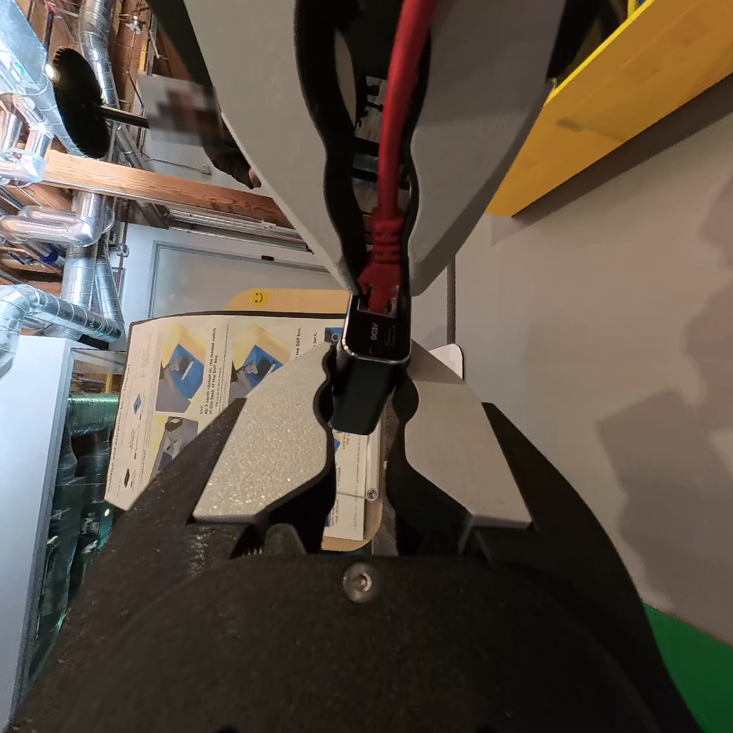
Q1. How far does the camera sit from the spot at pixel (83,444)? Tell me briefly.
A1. Roughly 3504mm from the viewpoint.

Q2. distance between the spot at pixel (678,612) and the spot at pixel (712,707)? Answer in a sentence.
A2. The distance is about 75mm.

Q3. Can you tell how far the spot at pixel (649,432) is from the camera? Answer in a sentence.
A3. Its depth is about 228mm.

